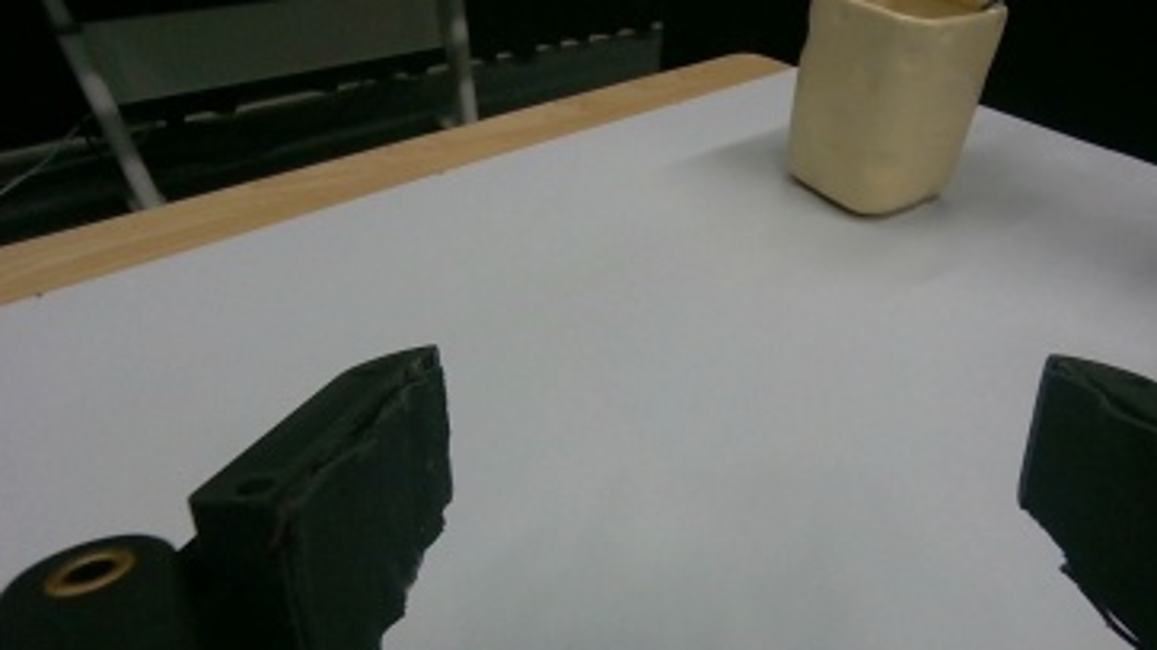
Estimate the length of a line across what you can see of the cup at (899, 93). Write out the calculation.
Real size ≈ 9.9 cm
Opposite edges: (799, 75), (975, 107)
Size in the image = √((975 - 799)² + (107 - 75)²) = 179 px
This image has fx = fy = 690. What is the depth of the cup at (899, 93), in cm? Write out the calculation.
Depth = focal length × real size / size in the image = 690 × 9.9 / 179 = 38.2 cm
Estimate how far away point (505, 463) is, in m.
0.251
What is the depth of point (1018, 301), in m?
0.355
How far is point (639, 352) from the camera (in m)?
0.303
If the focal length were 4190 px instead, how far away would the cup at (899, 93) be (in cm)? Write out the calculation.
Depth = focal length × real size / size in the image = 4190 × 9.9 / 179 = 231.7 cm
